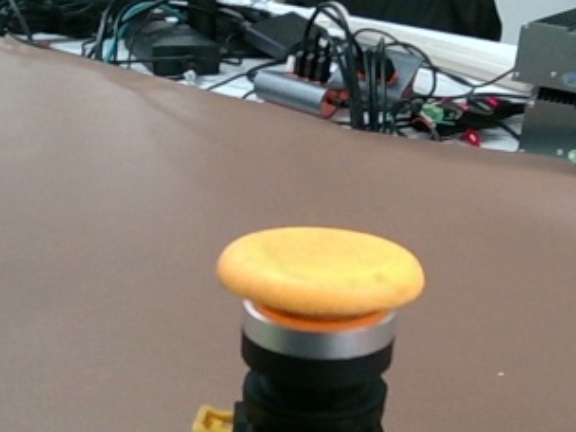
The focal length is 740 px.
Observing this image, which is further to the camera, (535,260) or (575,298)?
(535,260)

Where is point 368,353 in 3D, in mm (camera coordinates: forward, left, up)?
(129, -14, -24)

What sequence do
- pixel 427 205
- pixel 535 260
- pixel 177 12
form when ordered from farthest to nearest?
pixel 177 12
pixel 427 205
pixel 535 260

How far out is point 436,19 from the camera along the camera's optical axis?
6.076 feet

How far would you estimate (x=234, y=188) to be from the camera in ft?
1.752

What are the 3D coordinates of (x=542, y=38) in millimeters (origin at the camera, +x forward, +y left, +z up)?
(642, -227, 158)

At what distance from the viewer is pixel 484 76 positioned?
0.951 m

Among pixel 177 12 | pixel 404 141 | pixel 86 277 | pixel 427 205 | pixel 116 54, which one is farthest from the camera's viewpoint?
pixel 177 12

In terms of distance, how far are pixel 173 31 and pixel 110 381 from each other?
0.743 m

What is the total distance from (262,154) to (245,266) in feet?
1.565

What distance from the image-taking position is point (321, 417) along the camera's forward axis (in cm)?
13.1

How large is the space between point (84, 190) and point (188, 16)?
57.0 centimetres

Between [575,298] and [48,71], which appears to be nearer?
[575,298]

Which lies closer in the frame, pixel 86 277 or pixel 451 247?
pixel 86 277

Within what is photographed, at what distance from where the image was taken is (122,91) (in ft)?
2.517

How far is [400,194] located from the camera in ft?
1.764

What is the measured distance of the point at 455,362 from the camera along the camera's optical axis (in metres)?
0.339

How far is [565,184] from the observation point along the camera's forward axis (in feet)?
1.761

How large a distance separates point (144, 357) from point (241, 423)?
20.2cm

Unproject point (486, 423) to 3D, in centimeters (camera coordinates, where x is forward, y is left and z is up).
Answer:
(29.7, -8.3, -8.7)

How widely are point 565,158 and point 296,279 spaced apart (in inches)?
22.90

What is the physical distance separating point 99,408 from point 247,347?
0.187m

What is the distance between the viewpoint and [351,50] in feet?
2.389
